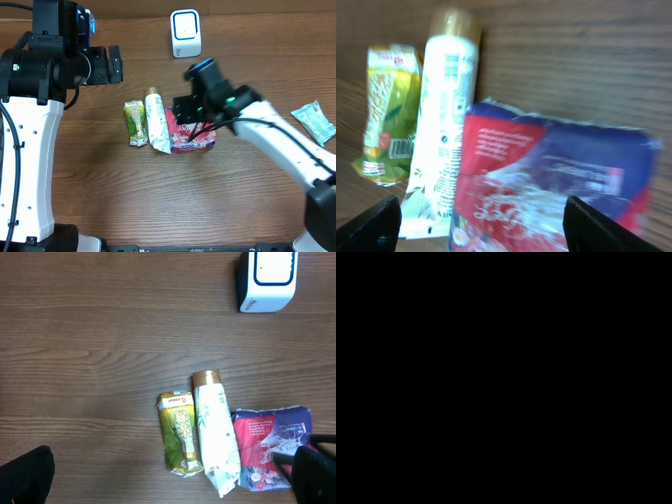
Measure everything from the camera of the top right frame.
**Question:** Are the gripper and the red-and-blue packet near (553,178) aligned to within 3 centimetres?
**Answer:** no

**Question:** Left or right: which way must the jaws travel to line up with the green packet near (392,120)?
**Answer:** left

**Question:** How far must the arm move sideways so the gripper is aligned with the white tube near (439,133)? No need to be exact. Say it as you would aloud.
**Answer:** left by four centimetres

